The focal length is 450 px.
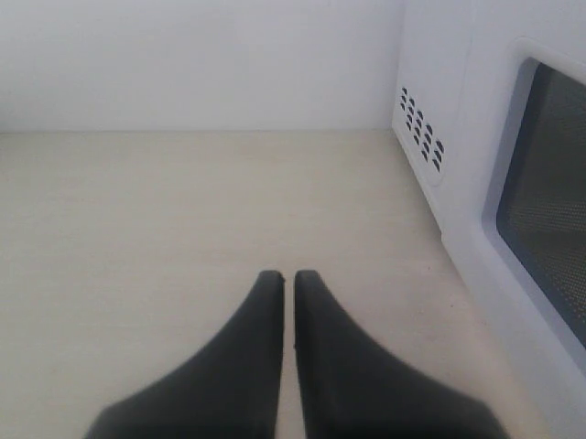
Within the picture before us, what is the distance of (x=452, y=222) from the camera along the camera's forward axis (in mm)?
395

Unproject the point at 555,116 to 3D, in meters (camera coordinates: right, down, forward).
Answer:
(0.153, -0.048, 0.263)

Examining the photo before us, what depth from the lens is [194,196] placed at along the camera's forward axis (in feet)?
1.70

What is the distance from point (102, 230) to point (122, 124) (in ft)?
0.83

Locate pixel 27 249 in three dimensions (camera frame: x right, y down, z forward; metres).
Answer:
(-0.255, 0.048, 0.440)

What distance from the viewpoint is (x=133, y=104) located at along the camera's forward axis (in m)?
0.65

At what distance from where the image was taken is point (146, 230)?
18.31 inches

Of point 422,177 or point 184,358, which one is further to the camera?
point 422,177

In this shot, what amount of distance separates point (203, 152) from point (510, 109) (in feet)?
1.34

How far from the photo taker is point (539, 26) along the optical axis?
267 mm

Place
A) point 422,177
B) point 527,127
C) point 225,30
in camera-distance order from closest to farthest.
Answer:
point 527,127 → point 422,177 → point 225,30

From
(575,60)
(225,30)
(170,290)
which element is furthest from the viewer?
(225,30)

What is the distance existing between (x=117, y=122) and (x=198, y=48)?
6.73 inches

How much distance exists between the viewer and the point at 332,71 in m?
0.61

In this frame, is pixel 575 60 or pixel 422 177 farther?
pixel 422 177

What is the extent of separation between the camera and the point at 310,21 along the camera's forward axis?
1.898 ft

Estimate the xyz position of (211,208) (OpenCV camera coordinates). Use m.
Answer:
(-0.088, 0.010, 0.499)

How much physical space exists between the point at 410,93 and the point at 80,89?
45.1 cm

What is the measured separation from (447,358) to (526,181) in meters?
0.14

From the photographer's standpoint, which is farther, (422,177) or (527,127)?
(422,177)

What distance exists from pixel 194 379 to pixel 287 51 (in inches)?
22.83

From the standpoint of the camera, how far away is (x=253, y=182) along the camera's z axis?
546 millimetres

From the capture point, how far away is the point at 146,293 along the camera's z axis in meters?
0.39
